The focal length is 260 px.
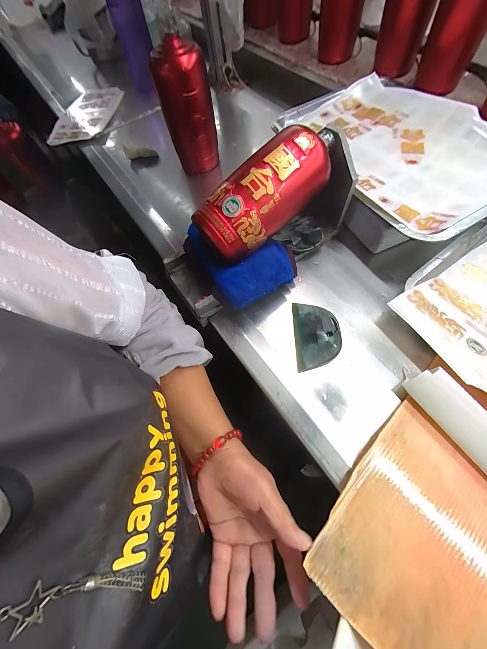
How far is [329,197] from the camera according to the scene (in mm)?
353

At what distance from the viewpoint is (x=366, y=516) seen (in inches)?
9.14

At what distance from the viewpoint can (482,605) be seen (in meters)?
0.203

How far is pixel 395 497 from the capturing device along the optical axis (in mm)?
238

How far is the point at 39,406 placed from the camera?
0.149m

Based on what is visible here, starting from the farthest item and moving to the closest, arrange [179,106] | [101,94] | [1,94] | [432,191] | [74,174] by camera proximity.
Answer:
[1,94] > [74,174] > [101,94] > [179,106] > [432,191]

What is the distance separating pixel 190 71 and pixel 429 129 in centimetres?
38.1

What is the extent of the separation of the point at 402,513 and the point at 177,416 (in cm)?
23.0

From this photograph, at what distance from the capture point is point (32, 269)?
170mm

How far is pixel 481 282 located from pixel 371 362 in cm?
18.8

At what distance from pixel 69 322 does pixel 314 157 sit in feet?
0.951

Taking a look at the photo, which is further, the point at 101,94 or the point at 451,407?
the point at 101,94

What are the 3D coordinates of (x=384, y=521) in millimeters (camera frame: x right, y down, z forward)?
(126, 176, 231)

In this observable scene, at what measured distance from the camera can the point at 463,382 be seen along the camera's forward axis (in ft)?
0.872

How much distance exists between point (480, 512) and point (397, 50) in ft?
2.543

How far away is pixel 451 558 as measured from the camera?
0.708ft

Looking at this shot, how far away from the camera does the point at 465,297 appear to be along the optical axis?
330mm

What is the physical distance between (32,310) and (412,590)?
1.179 feet

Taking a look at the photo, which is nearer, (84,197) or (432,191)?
(432,191)

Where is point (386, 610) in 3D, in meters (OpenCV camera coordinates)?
(0.113, 0.226, 0.204)

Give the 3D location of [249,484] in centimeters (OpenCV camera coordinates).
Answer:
(0.5, 15.2, 24.4)

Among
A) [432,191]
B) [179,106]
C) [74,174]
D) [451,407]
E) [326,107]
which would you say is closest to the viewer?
[451,407]

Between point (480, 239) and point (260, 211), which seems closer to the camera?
point (260, 211)
